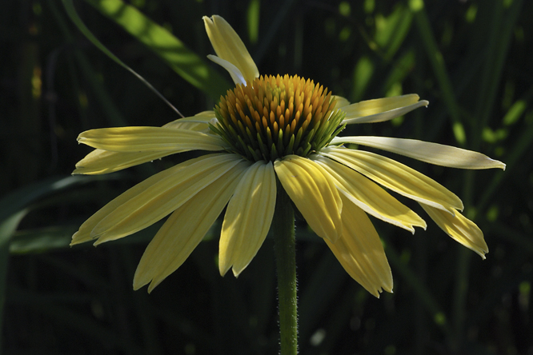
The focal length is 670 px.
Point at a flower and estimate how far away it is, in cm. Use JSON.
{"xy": [267, 156], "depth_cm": 14.4}
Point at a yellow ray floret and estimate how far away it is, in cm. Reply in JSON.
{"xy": [427, 152], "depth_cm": 13.9}
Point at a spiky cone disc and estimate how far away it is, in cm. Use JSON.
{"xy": [278, 117], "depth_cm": 14.7}
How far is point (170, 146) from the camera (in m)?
0.142
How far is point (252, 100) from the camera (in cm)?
14.9
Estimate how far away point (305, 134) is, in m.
0.148
